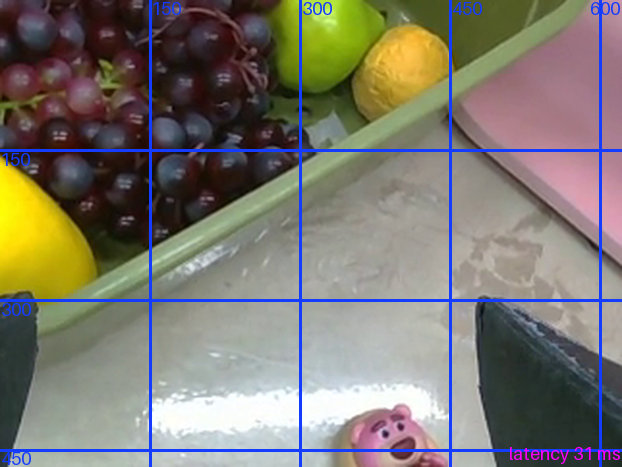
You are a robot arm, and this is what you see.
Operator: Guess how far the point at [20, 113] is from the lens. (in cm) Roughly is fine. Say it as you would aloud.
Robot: Thirty-seven centimetres.
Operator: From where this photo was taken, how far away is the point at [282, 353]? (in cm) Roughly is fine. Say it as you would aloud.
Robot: Forty-two centimetres.
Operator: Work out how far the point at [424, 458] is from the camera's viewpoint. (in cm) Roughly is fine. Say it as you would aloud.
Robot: Thirty-eight centimetres.
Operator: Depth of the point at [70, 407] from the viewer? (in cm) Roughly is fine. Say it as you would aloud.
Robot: Thirty-eight centimetres.
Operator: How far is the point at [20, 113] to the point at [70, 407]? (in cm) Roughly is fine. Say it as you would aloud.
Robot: Fifteen centimetres.
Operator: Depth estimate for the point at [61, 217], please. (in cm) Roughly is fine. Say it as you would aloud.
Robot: Thirty-two centimetres.
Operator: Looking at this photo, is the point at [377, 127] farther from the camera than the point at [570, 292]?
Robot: No.
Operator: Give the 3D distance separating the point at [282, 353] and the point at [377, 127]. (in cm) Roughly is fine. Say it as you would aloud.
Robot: Eighteen centimetres.
